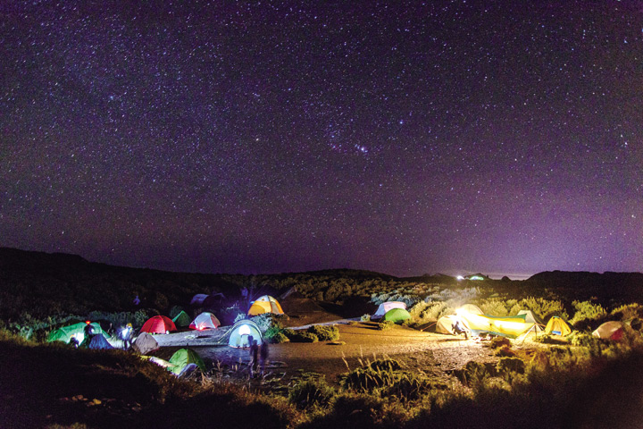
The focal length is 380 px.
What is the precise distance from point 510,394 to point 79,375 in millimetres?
6875

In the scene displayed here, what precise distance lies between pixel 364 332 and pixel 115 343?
36.3 ft

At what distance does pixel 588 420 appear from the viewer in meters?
5.04

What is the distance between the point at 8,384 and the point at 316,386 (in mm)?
5013

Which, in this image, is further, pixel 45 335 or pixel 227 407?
pixel 45 335

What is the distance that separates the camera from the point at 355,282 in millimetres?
47531

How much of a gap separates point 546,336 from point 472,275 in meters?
36.8

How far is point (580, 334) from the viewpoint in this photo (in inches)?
520

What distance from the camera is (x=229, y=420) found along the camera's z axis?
5770 mm

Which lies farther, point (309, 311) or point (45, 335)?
point (309, 311)

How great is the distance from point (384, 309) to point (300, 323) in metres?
5.45

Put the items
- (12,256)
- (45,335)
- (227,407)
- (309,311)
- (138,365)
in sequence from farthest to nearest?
1. (12,256)
2. (309,311)
3. (45,335)
4. (138,365)
5. (227,407)

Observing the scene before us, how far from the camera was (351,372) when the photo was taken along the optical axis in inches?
373

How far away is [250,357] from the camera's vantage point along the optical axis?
41.7 feet

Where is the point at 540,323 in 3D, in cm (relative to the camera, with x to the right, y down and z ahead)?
(863, 427, 1500)

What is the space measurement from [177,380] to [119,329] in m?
9.07

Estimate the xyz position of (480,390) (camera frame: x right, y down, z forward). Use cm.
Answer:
(257, 285, 618)

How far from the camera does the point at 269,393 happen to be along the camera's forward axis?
8000 millimetres

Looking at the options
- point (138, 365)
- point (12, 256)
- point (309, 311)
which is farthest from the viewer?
point (12, 256)

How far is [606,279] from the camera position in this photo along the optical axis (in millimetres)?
32656

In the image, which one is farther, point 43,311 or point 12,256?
point 12,256

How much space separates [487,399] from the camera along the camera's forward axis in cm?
587

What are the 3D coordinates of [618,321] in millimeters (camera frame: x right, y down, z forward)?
(10701, 3846, 13734)
